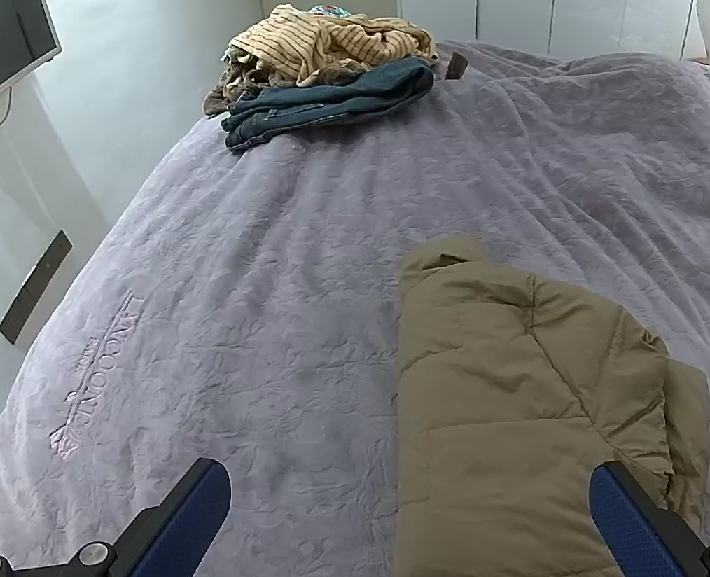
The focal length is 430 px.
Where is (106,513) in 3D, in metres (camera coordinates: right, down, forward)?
(-0.298, 0.245, 0.393)

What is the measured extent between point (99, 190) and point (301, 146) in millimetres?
1136

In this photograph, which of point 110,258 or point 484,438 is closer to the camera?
point 484,438

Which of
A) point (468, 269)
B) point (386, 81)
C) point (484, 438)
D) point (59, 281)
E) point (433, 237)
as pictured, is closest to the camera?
point (484, 438)

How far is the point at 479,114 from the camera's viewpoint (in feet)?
2.77

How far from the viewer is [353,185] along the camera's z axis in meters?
0.74

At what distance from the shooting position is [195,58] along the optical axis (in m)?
2.01

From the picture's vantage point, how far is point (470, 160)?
2.518 feet

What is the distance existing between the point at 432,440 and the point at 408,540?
3.33 inches

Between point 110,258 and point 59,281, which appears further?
point 59,281

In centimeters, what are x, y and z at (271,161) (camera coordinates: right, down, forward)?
(-16.5, -24.7, 80.9)

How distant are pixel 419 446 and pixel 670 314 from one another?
0.43 meters

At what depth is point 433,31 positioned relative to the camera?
6.531 ft

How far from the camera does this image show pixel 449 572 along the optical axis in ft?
0.87

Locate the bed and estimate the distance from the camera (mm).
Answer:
[278, 295], 581 mm

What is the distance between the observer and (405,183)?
28.81 inches

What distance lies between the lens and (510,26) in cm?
186.0

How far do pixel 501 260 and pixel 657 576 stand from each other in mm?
563
